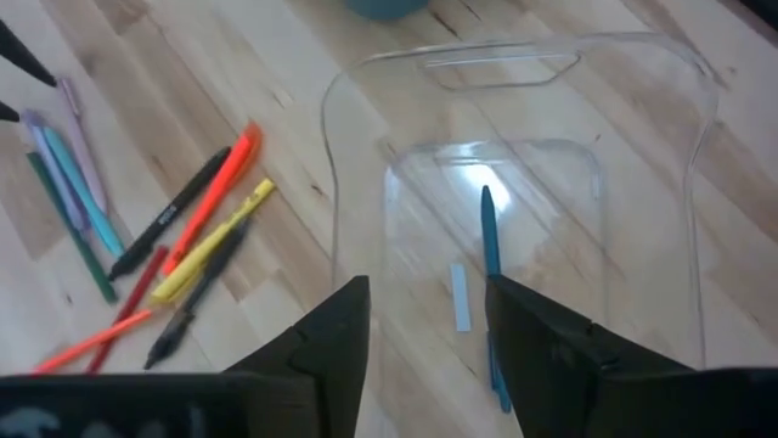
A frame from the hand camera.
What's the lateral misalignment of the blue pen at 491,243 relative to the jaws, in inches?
Right 2.3 inches
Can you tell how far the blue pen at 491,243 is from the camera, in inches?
Roughly 10.5 inches
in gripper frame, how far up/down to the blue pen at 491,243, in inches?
Down 2.1 inches
